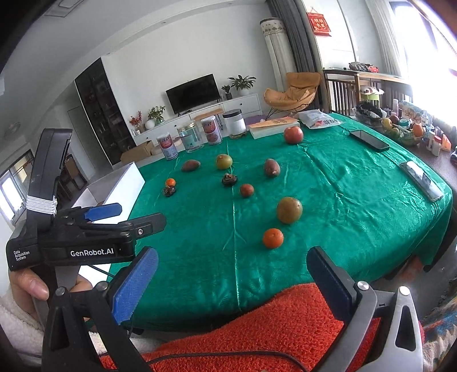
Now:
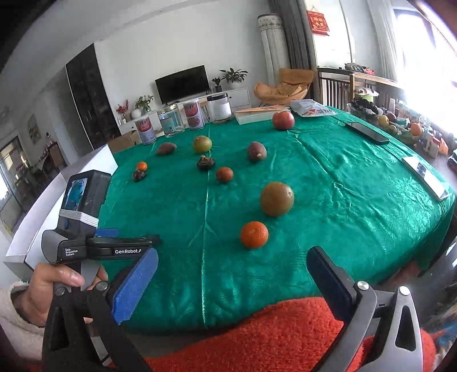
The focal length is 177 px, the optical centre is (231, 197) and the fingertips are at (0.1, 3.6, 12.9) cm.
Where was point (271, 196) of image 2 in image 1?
[285, 209]
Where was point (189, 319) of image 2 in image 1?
[227, 303]
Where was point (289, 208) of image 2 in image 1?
[299, 216]
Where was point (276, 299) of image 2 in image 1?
[290, 284]
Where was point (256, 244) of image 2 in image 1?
[275, 245]
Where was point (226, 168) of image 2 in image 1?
[248, 185]
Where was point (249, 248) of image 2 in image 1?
[269, 248]
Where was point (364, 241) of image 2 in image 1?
[358, 240]
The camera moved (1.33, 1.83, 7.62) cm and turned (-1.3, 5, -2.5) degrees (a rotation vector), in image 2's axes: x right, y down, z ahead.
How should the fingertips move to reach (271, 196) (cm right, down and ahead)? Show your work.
In image 1: (285, 209)
Lens distortion: small
Without the rotation = (285, 209) rotated by (1.3, -5, 2.5) degrees = (268, 207)
Parallax in y = 207 - 196 = 11 px
Pixels from centre = 207 - 197 = 10 px
Depth = (focal length * move down - pixels from centre * move ahead) / parallax = (177 * 1.83 - 10 * 7.62) / 11 = (323.91 - 76.2) / 11 = 247.71 / 11 = 22.5 cm
Right of the camera ≈ 5.2 cm
Down from the camera ≈ 0.0 cm
From the fingertips = (right, down, depth) - fingertips = (5.2, 0.0, 22.5) - (0.1, 3.6, 12.9) = (5.1, -3.6, 9.6) cm
Between the fingers? no
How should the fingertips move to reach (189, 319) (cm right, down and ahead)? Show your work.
In image 1: (227, 303)
Lens distortion: too large to triangulate
Depth ≈ 15.7 cm
Right of the camera ≈ -4.6 cm
Down from the camera ≈ 13.6 cm
From the fingertips = (right, down, depth) - fingertips = (-4.6, 13.6, 15.7) - (0.1, 3.6, 12.9) = (-4.7, 10.0, 2.8) cm
Between the fingers? no
